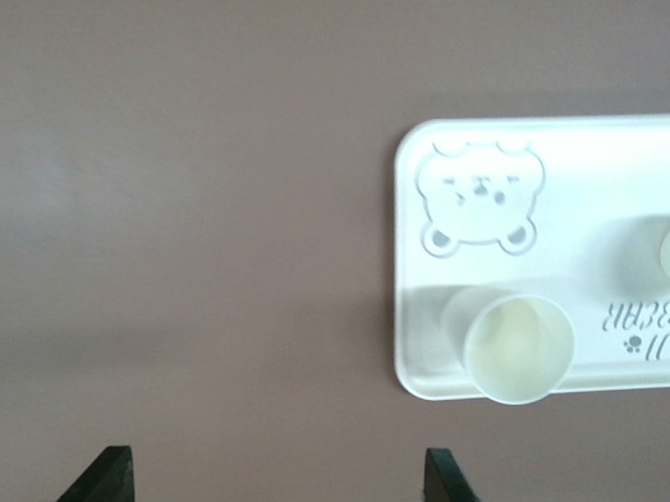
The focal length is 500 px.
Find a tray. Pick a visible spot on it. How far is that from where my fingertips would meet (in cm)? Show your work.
Where the fingertips would meet: pixel (278, 475), depth ≈ 16.4 cm
Tray: pixel (584, 196), depth ≈ 39.3 cm
Forward = object depth - fingertip depth = 39.3 - 16.4 = 22.9 cm
Right of the fingertips ≈ 23.0 cm
Down from the fingertips ≈ -13.6 cm
Straight-line distance = √(forward² + right² + down²) = √(22.9² + 23.0² + (-13.6)²) = 35.2 cm
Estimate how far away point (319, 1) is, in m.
0.359
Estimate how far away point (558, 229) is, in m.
0.397
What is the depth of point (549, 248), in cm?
40.0
